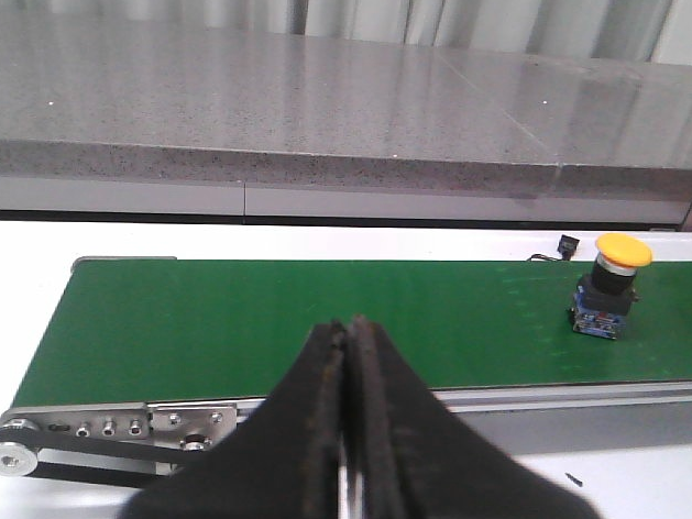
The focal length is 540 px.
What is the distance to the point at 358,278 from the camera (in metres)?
0.452

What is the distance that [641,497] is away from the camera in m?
0.386

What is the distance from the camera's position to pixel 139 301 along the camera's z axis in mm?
399

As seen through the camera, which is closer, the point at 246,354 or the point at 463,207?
the point at 246,354

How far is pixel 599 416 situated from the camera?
0.443 metres

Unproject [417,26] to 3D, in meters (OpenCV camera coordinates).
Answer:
(0.158, -0.513, 1.173)

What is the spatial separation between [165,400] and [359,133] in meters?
0.434

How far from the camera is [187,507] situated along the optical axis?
0.054m

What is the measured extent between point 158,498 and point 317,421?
1.00 inches

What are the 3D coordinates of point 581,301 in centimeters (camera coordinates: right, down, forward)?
(17.8, 3.2, 41.3)

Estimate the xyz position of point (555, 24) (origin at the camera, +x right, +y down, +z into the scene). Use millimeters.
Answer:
(491, -552, 1255)

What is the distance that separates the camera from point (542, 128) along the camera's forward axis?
0.762m

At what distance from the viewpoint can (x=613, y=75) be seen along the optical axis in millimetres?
1126

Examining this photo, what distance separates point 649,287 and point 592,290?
10.9 centimetres

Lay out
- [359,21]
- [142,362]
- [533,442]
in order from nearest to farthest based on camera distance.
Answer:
1. [142,362]
2. [533,442]
3. [359,21]

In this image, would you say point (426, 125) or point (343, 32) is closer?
point (426, 125)

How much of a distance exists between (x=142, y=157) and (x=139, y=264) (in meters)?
0.182

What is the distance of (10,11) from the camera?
3.280 feet

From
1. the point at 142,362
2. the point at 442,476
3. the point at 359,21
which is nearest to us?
the point at 442,476

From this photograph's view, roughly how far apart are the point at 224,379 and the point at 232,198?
0.319 meters

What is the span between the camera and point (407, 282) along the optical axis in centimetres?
45.4

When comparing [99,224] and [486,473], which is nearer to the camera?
[486,473]

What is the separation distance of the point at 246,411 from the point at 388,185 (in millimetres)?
363
